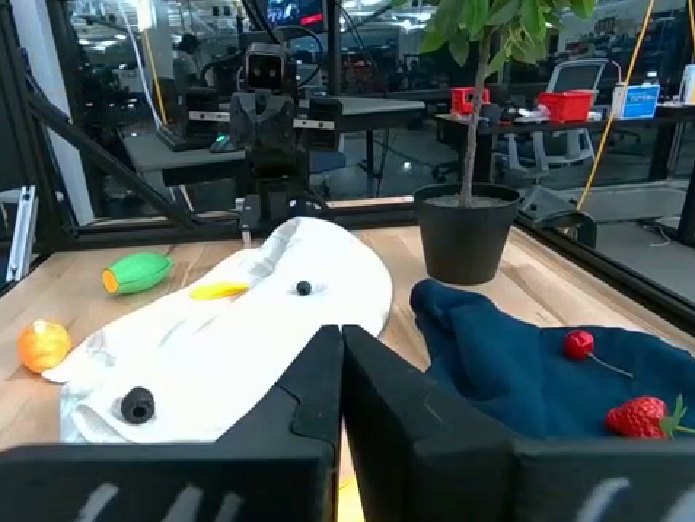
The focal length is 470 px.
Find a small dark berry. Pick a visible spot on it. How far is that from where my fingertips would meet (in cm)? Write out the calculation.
Where the fingertips would meet: pixel (346, 344), depth ≈ 10.9 cm
Small dark berry: pixel (137, 406), depth ≈ 32.5 cm
Forward = object depth - fingertip depth = 32.5 - 10.9 = 21.6 cm
Right of the fingertips ≈ -12.3 cm
Down from the fingertips ≈ 7.9 cm
Total distance = √(forward² + right² + down²) = √(21.6² + (-12.3)² + 7.9²) = 26.1 cm
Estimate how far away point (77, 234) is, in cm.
76.4
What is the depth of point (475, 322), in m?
0.40
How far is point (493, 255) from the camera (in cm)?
53.9
